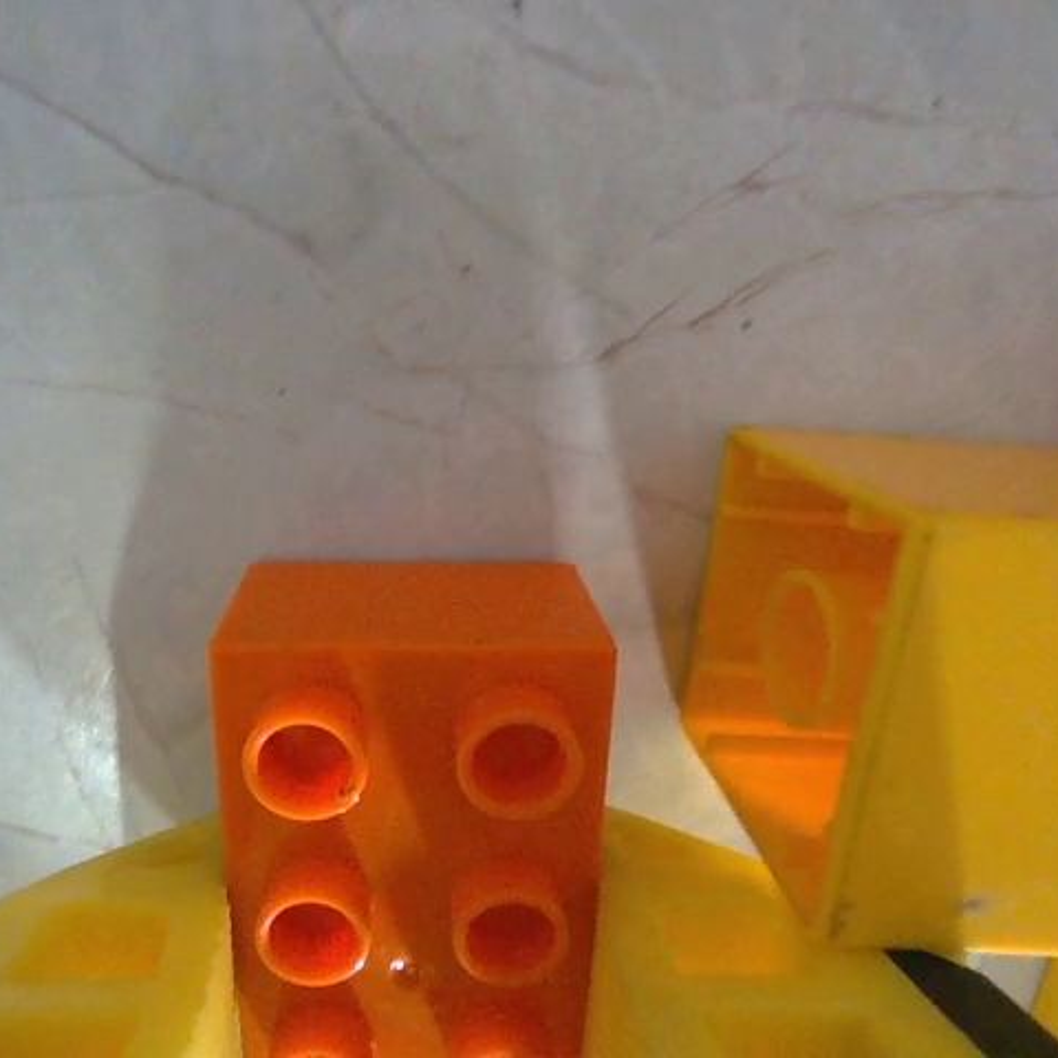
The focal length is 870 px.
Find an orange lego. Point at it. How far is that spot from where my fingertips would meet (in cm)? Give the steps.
Where the fingertips would meet: pixel (410, 859), depth ~ 9.3 cm
Orange lego: pixel (413, 715), depth ~ 6.8 cm
Forward = object depth - fingertip depth = 6.8 - 9.3 = -2.5 cm
Right of the fingertips ~ 0.0 cm
Down from the fingertips ~ -2.1 cm
Total distance = sqrt(forward**2 + right**2 + down**2) = sqrt((-2.5)**2 + 0.0**2 + (-2.1)**2) = 3.3 cm
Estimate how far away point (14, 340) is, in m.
0.078
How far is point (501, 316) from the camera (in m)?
0.078
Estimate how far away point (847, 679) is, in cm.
6.1
